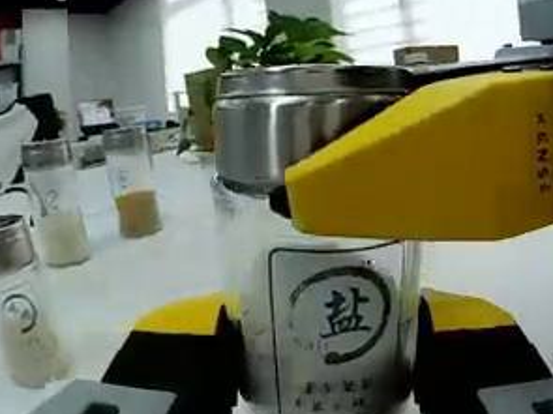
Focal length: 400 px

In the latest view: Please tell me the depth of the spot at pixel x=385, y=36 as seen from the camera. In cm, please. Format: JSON {"answer_cm": 232.7}
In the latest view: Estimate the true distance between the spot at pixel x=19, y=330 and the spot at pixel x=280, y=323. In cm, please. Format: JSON {"answer_cm": 16.8}
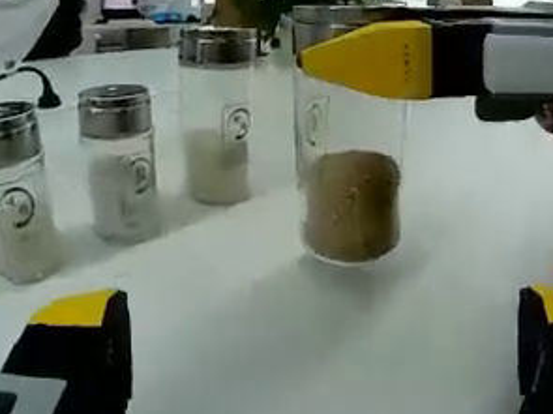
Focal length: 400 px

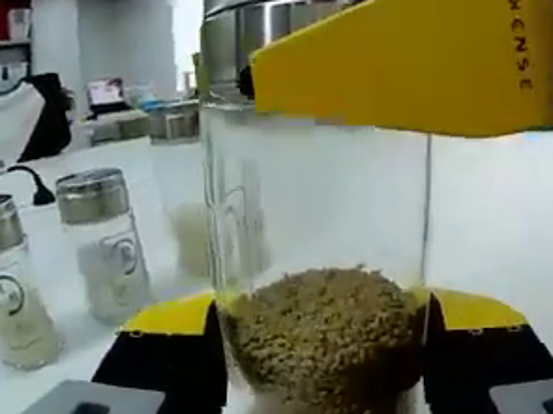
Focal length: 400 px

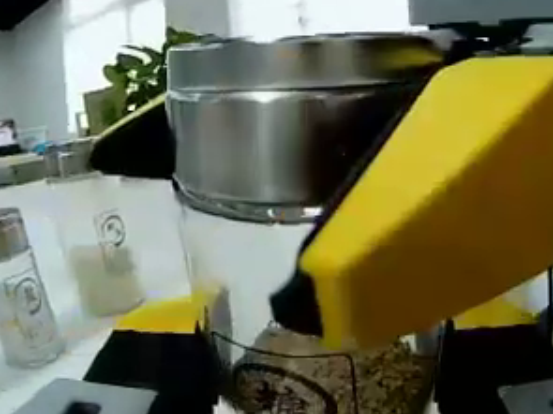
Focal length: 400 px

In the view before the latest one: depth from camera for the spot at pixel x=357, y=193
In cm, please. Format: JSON {"answer_cm": 7.4}
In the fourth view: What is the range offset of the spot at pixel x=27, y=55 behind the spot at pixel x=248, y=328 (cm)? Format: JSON {"answer_cm": 398.9}
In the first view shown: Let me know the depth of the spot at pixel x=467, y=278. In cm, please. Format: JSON {"answer_cm": 24.1}
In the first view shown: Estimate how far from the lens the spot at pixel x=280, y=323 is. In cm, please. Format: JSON {"answer_cm": 7.7}
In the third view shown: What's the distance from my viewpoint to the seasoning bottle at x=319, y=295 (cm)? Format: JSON {"answer_cm": 8.1}
